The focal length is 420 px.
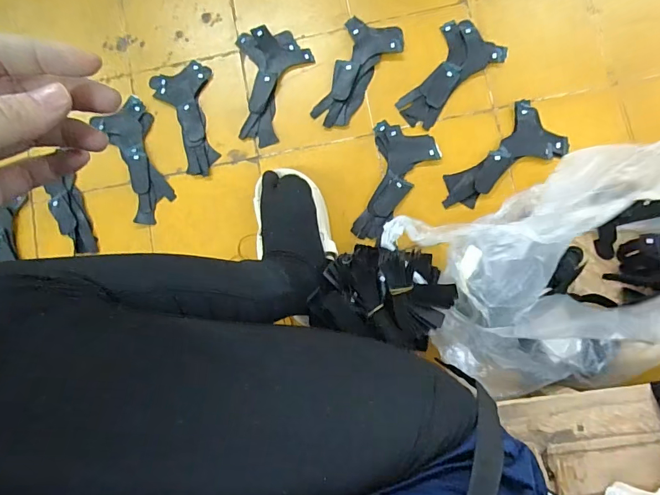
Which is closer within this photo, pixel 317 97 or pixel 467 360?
pixel 467 360

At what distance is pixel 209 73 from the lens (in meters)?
0.706

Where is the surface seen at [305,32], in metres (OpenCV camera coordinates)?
(-0.042, -0.364, 0.716)

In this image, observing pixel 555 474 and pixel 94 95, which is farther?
pixel 555 474

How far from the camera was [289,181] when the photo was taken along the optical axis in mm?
627

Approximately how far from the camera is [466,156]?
0.665 m

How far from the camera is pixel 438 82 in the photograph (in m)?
0.683

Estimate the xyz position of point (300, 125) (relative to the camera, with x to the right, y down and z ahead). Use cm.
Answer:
(-4.8, -19.9, 69.0)

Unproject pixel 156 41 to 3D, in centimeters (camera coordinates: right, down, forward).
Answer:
(-29.4, -35.1, 72.0)

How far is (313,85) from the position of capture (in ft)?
2.283

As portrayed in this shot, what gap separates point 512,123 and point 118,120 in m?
0.634

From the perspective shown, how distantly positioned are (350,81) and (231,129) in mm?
210

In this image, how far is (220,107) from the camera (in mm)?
695

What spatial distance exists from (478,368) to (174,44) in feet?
2.298

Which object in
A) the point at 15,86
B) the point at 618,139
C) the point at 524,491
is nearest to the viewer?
the point at 15,86

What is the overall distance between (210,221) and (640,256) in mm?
642

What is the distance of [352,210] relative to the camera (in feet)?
2.240

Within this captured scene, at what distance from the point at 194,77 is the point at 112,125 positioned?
153 mm

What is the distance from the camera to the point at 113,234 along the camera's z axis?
0.671m

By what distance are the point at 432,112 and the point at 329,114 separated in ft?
0.548

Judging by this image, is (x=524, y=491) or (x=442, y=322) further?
(x=442, y=322)

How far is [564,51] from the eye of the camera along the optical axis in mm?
688

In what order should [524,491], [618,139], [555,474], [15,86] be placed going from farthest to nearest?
1. [618,139]
2. [555,474]
3. [524,491]
4. [15,86]
